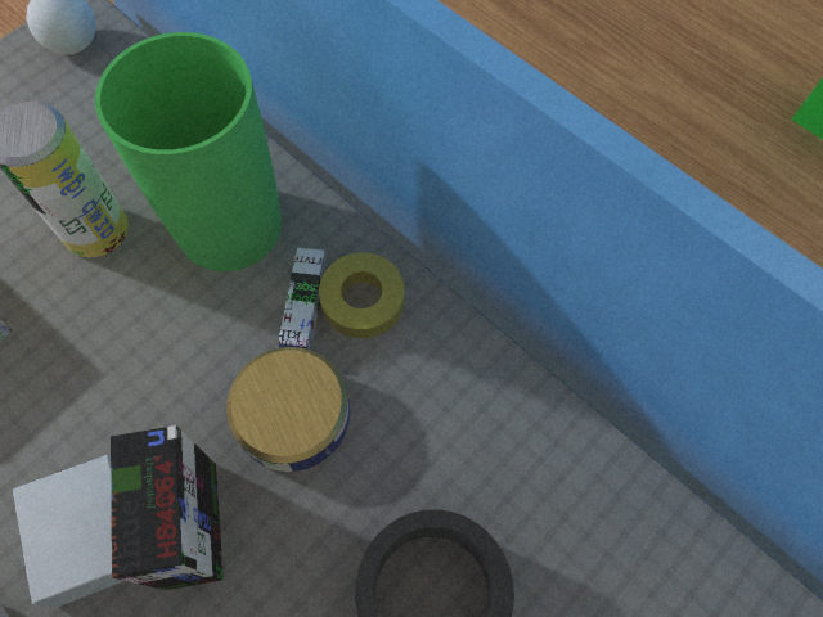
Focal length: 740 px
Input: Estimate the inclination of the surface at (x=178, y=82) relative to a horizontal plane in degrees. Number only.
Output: 89
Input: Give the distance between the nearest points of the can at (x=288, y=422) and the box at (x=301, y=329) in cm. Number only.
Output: 0.5
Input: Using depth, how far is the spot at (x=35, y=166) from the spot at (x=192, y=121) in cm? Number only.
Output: 11.9
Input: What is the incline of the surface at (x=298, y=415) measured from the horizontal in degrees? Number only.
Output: 0
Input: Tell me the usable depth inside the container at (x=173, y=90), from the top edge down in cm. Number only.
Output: 15.8
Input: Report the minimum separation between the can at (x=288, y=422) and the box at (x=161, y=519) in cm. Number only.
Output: 2.2
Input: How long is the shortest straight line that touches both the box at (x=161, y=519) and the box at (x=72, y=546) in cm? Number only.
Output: 1.0
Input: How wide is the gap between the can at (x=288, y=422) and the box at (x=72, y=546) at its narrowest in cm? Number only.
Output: 8.0
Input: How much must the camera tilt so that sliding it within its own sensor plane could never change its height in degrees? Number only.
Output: 24
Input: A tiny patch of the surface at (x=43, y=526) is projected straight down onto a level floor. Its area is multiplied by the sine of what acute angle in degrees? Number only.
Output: 90
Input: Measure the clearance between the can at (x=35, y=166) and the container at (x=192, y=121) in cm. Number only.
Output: 3.3
